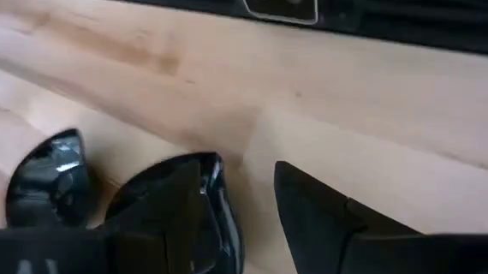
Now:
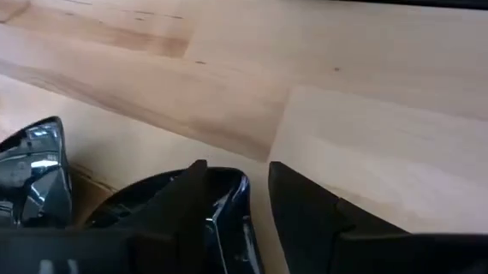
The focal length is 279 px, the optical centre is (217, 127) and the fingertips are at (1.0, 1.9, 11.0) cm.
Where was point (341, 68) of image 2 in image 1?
[301, 92]
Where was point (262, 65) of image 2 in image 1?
[239, 86]
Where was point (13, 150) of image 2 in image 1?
[45, 160]
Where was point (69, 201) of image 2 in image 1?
[90, 193]
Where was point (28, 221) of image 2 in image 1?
[60, 208]
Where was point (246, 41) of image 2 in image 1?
[228, 64]
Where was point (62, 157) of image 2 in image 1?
[82, 161]
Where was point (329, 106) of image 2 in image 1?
[289, 126]
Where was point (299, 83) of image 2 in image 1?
[267, 105]
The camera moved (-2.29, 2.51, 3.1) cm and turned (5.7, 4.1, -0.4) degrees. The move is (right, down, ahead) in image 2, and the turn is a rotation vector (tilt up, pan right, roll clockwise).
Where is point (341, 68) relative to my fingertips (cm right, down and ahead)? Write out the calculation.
Same point in image 1: (301, 92)
Lens distortion: small
Without the rotation = (301, 92) rotated by (-5.7, -4.1, 0.4) degrees = (279, 121)
Parallax in x = 279 - 341 = -62 px
Pixels from centre = 279 - 217 = 62 px
Depth = (focal length · move right - pixels from centre · move ahead) / parallax = (279 · (-2.29) - 62 · 3.1) / (-62) = (-638.91 - 192.2) / (-62) = -831.11 / (-62) = 13.4 cm
Right of the camera = (x - centre x) · depth / focal length = (341 - 217) · 13.4 / 279 = 6.0 cm
Down from the camera = (y - centre y) · depth / focal length = (68 - 127) · 13.4 / 279 = -2.8 cm
From the fingertips = (right, down, depth) - fingertips = (6.0, -2.8, 13.4) - (1.0, 1.9, 11.0) = (5.0, -4.7, 2.4) cm
Between the fingers? no
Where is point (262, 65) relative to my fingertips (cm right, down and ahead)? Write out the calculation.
Same point in image 1: (239, 86)
Lens distortion: small
Without the rotation = (239, 86) rotated by (-5.7, -4.1, 0.4) degrees = (219, 114)
Parallax in y = 114 - 65 = 49 px
Pixels from centre = 114 - 127 = -13 px
Depth = (focal length · move down - pixels from centre · move ahead) / parallax = (279 · 2.51 - (-13) · 3.1) / 49 = (700.29 - (-40.3)) / 49 = 740.59 / 49 = 15.1 cm
Right of the camera = (x - centre x) · depth / focal length = (262 - 217) · 15.1 / 279 = 2.4 cm
Down from the camera = (y - centre y) · depth / focal length = (65 - 127) · 15.1 / 279 = -3.4 cm
From the fingertips = (right, down, depth) - fingertips = (2.4, -3.4, 15.1) - (1.0, 1.9, 11.0) = (1.4, -5.3, 4.1) cm
Between the fingers? no
